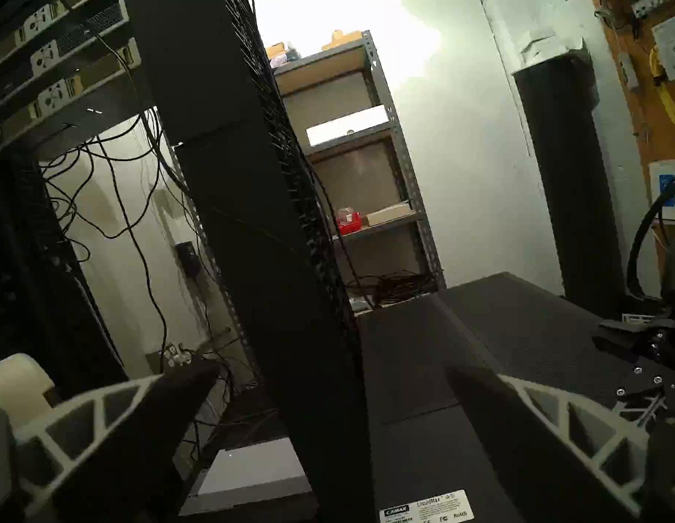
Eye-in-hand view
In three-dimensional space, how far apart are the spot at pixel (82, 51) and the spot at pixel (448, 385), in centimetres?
Best guess: 84 cm.
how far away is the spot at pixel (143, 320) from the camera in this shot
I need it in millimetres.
About 1303 mm.
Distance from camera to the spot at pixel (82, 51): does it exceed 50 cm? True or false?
True
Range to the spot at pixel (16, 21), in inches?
The camera is 23 in from the spot at pixel (16, 21).
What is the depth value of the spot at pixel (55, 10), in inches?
About 22 in.
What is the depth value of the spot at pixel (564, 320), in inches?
It's about 18 in away.
